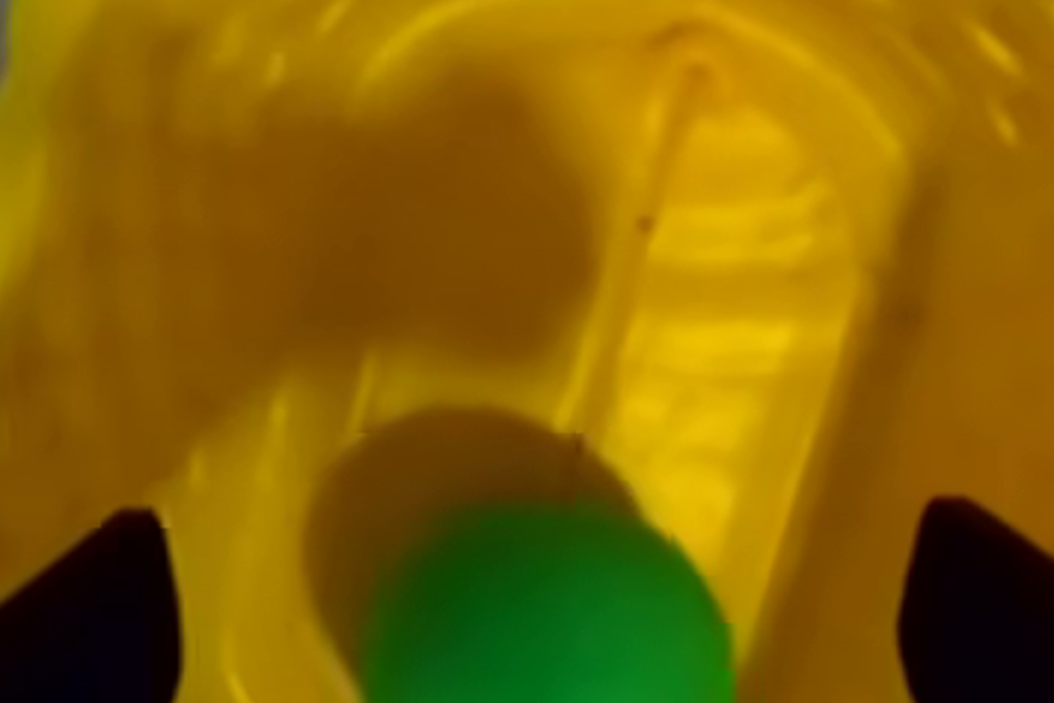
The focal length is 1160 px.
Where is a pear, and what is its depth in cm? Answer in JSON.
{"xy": [550, 674], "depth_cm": 17.9}
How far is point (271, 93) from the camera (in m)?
0.191
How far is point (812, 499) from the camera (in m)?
0.238
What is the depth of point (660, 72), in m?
0.213
